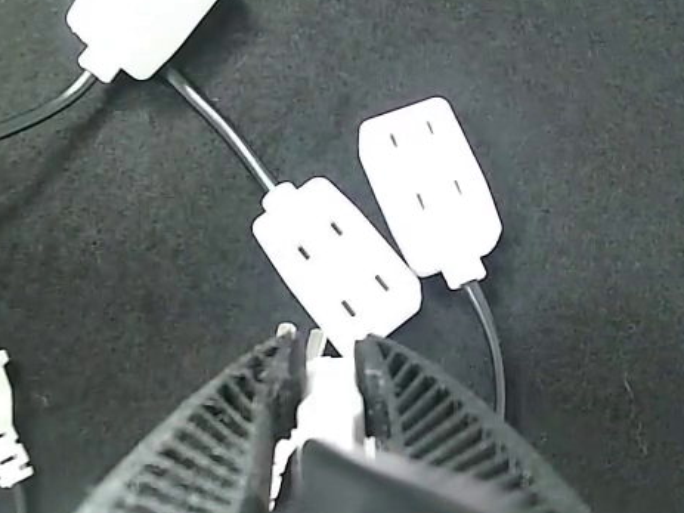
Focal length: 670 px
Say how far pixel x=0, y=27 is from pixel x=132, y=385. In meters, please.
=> 0.137 metres.
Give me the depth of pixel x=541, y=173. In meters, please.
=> 0.212 metres.
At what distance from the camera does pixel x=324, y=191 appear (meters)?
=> 0.198 metres.
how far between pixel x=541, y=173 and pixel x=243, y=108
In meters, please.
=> 0.100 metres.
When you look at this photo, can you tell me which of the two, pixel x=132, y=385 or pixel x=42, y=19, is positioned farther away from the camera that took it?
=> Pixel x=42, y=19.
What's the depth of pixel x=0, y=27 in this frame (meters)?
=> 0.244 metres.
